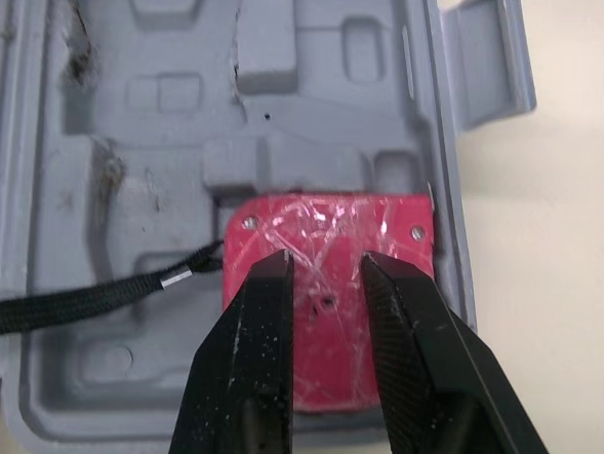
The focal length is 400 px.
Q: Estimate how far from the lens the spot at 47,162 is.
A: 0.113 m
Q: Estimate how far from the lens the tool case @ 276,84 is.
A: 0.127 m
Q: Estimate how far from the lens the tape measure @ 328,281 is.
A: 0.103 m
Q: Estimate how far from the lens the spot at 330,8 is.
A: 0.136 m
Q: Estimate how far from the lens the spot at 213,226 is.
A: 0.122 m
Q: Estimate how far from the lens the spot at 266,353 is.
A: 0.063 m
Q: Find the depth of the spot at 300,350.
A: 0.098 m
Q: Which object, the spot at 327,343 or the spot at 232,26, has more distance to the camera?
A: The spot at 232,26
